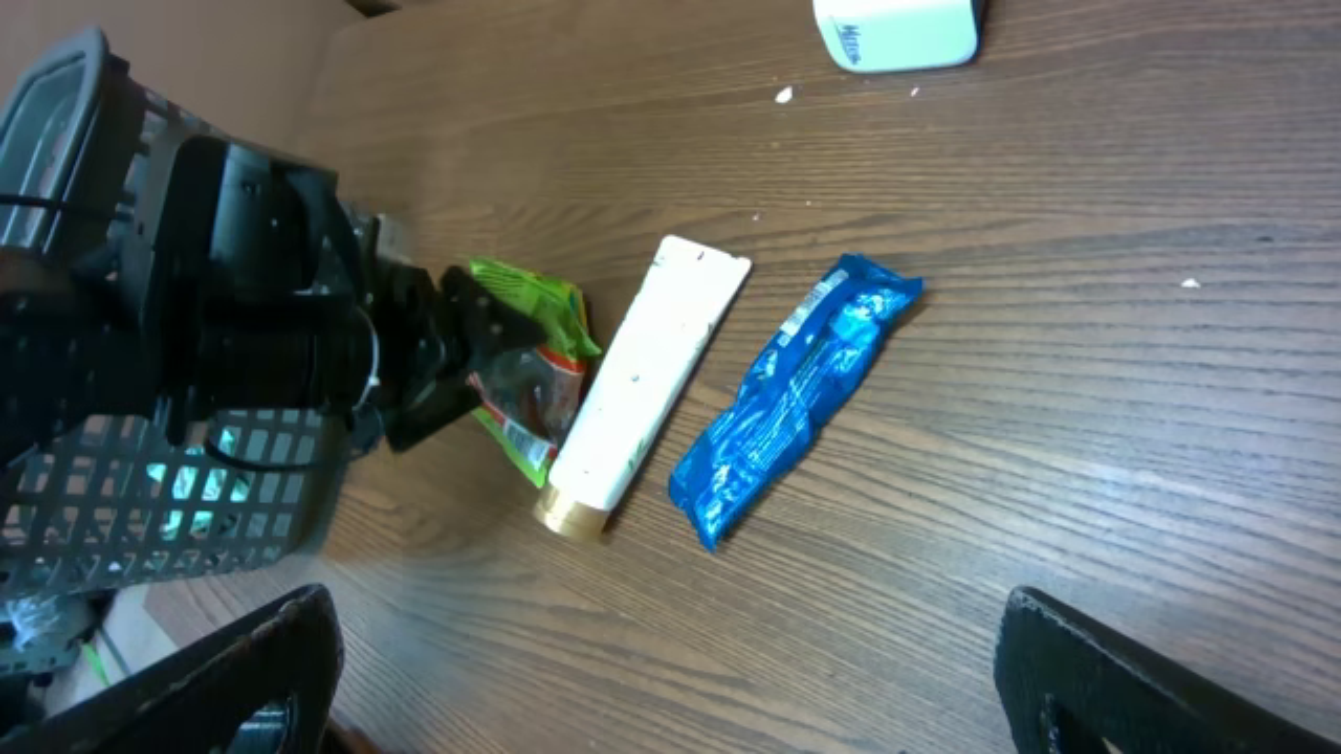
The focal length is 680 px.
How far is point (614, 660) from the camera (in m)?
0.442
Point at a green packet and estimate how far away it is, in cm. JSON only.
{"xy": [529, 386], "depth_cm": 49.0}
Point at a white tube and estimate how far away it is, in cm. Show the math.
Position in the image: (696, 275)
Opposite edges: (566, 534), (709, 248)
Apparent size = √((709 - 566)² + (534 - 248)²) = 320 px
Physical size ≈ 21.2 cm
Depth = focal length × physical size / apparent size = 680 × 21.2 / 320 = 45.0 cm
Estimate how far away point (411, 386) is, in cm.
37.7
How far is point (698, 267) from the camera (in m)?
0.458
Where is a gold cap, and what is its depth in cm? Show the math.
Position in the image: (566, 514)
Opposite edges: (536, 502), (601, 531)
Apparent size = √((601 - 536)² + (531 - 502)²) = 71 px
Physical size ≈ 4.7 cm
Depth = focal length × physical size / apparent size = 680 × 4.7 / 71 = 45.0 cm
